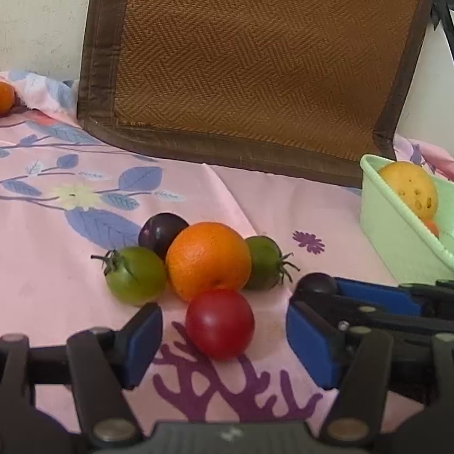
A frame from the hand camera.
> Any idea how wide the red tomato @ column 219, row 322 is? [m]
Maybe 0.029 metres.
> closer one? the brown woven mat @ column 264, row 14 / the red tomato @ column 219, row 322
Closer: the red tomato
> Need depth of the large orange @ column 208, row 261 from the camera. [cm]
The depth is 17.0 centimetres.
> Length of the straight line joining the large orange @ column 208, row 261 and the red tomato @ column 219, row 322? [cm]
Best guess: 2.9 centimetres.
